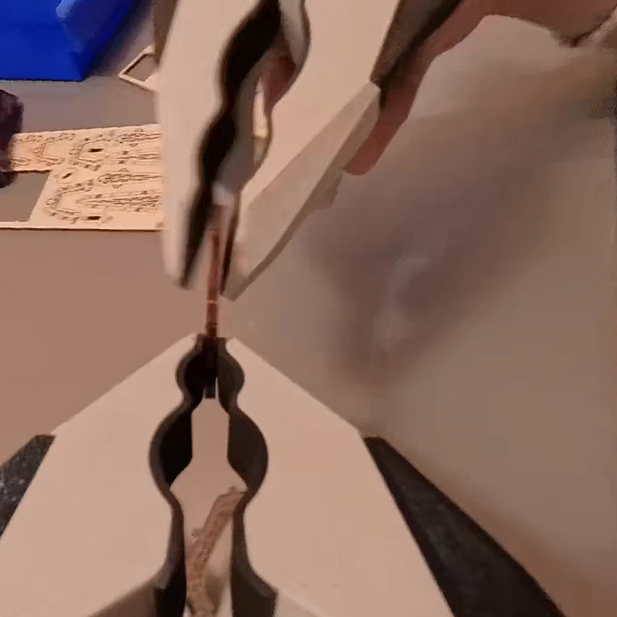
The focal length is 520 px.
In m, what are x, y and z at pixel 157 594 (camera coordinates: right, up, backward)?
(-0.020, -0.038, -0.061)

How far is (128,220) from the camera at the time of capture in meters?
0.326

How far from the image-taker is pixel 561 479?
0.730ft

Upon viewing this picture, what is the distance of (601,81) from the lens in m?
0.340

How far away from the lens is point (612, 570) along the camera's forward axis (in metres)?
0.203

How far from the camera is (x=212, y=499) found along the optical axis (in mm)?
226

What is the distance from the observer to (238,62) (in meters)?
0.167

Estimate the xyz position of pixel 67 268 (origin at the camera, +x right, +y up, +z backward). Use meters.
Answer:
(-0.156, 0.023, -0.314)

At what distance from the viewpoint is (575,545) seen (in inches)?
8.21

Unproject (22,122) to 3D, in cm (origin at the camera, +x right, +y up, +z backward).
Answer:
(-22.9, 14.2, -40.1)

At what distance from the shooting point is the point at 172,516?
73mm

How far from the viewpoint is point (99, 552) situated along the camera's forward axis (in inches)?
2.55
